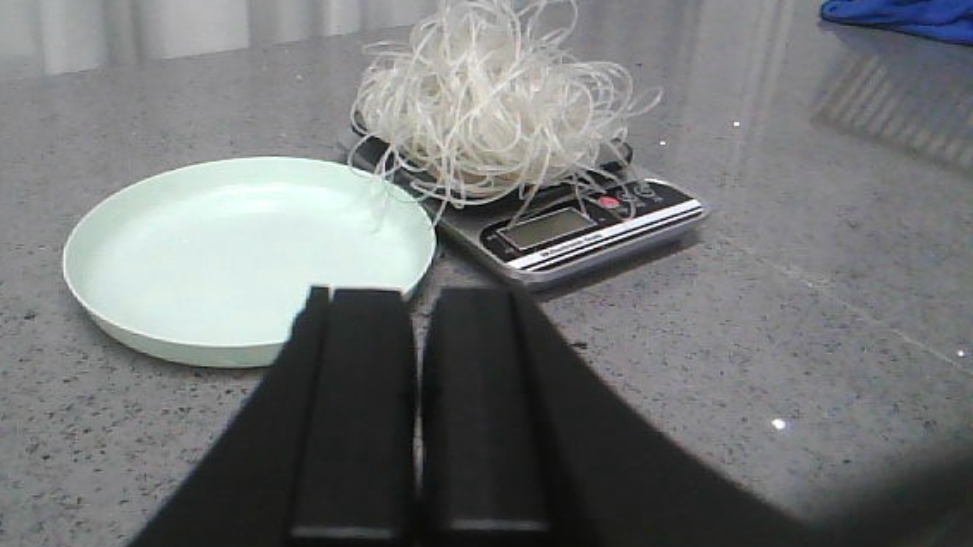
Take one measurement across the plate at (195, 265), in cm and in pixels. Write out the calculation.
True size ~ 17.8 cm
Edge pixels: (64, 275), (434, 249)
Size in pixels = sqrt((434 - 64)**2 + (275 - 249)**2) = 371 px
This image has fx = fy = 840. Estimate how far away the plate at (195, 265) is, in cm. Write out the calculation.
Depth = focal length * true size / size in pixels = 840 * 17.8 / 371 = 40.3 cm
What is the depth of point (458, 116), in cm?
45.8
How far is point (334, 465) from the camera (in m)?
0.08
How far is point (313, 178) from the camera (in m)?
0.51
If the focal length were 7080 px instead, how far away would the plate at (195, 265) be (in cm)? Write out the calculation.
Depth = focal length * true size / size in pixels = 7080 * 17.8 / 371 = 339.7 cm
